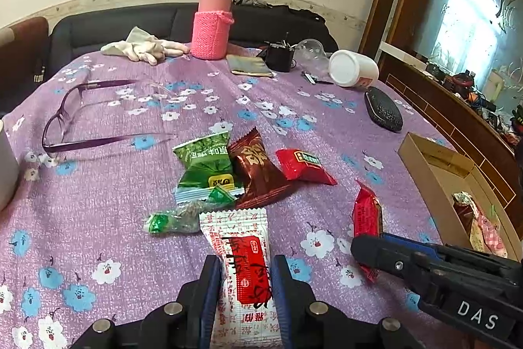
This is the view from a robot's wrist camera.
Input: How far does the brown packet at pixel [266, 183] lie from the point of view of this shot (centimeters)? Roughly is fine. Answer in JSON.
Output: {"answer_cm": 19}
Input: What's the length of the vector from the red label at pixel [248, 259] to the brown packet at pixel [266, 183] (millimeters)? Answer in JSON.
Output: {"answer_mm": 87}
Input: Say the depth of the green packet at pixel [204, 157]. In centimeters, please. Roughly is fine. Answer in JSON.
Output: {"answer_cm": 18}
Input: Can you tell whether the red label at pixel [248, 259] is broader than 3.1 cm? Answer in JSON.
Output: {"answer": false}
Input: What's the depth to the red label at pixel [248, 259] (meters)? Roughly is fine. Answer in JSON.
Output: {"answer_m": 0.12}
